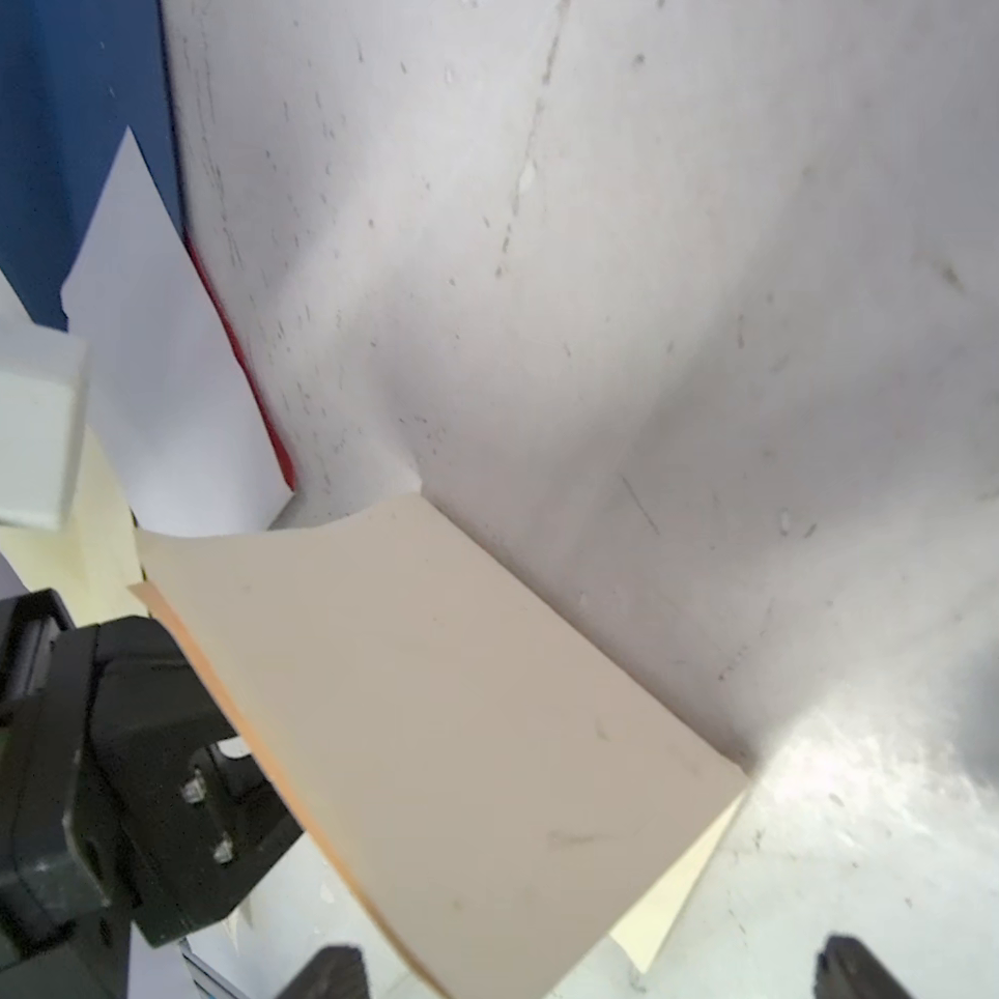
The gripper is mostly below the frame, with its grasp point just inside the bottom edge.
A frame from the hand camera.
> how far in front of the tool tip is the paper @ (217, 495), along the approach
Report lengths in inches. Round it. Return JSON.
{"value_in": 8}
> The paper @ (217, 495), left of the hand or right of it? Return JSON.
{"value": "left"}
